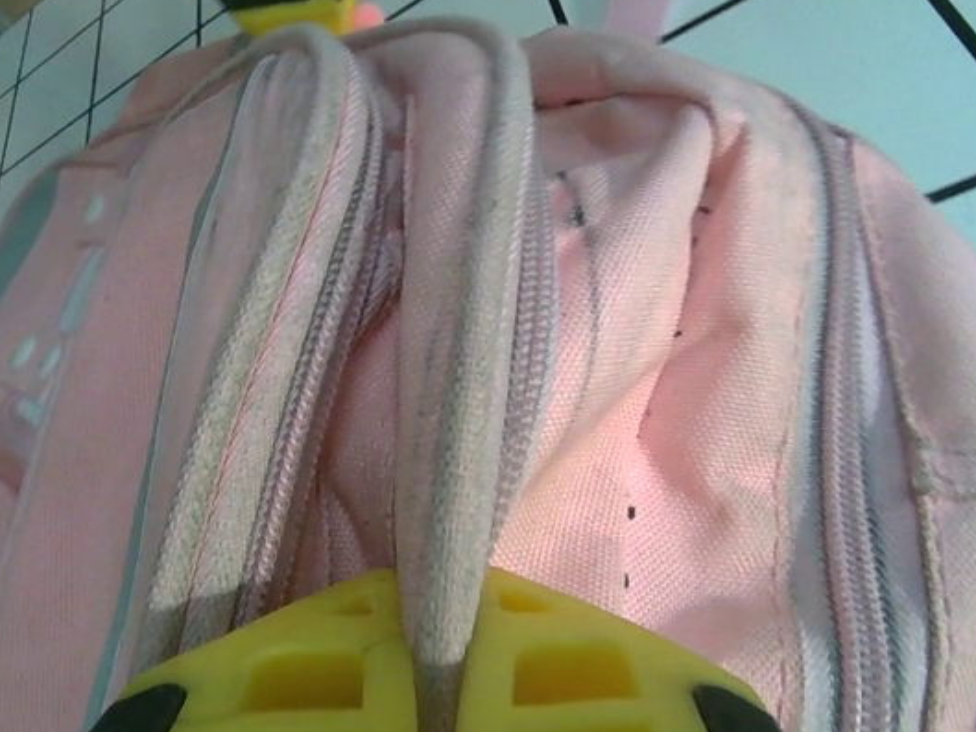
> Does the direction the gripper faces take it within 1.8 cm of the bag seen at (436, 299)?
no
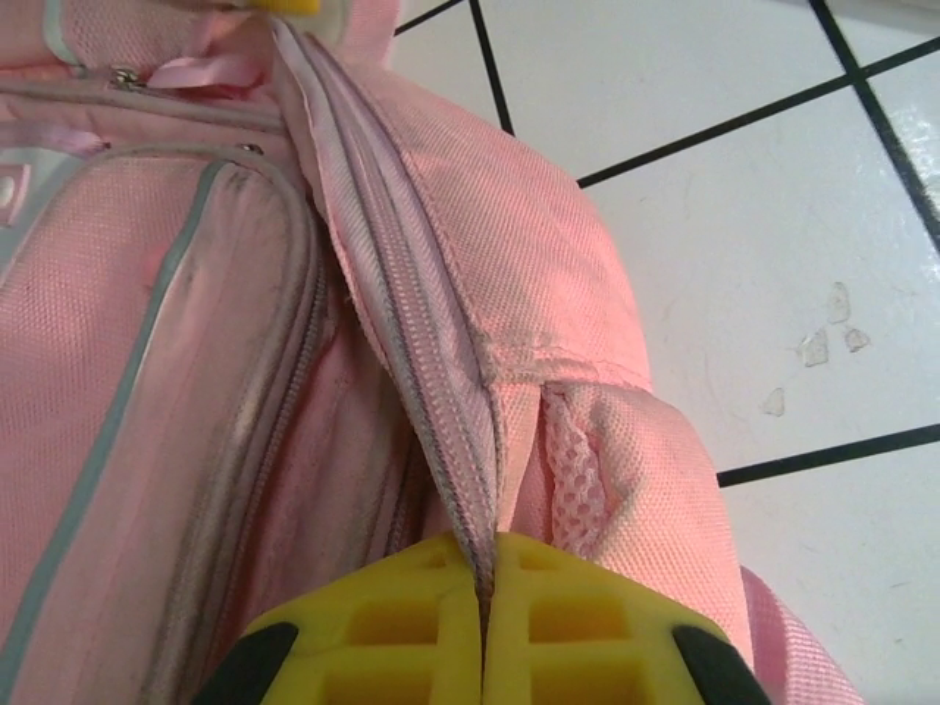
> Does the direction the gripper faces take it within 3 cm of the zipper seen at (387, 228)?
no
